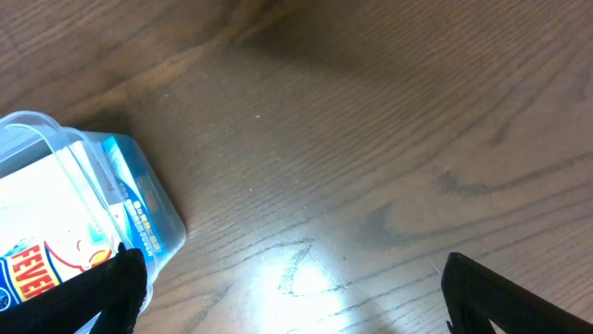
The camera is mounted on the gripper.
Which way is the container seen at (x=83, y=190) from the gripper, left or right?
Left.
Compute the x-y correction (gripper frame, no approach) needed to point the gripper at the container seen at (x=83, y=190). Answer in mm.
139 mm left and 25 mm down.
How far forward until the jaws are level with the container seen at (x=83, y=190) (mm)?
99 mm.
